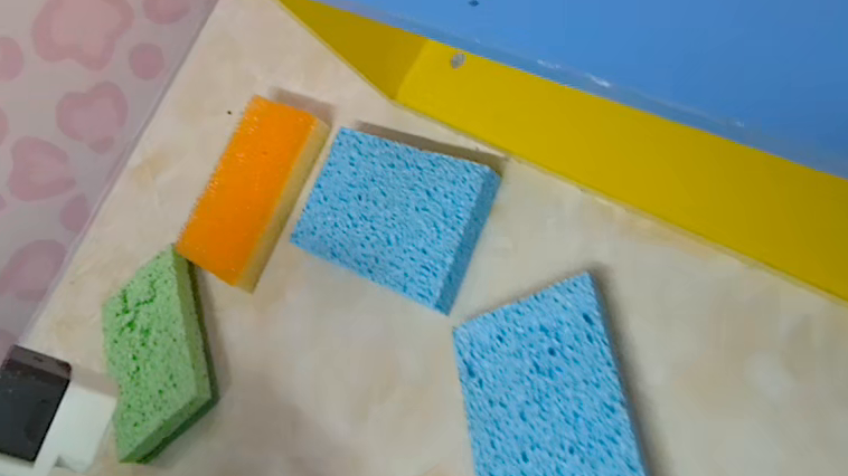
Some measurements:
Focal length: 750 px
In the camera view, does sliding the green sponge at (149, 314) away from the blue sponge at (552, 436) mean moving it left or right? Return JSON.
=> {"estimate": "left"}
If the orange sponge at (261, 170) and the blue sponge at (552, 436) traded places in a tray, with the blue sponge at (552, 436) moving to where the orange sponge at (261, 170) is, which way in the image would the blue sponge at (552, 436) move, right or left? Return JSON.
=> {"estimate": "left"}
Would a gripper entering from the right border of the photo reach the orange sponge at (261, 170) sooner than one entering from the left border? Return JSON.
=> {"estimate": "no"}
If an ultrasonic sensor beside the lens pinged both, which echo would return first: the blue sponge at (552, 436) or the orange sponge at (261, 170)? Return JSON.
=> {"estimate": "the blue sponge"}
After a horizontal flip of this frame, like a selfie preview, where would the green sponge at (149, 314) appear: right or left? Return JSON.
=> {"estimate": "right"}
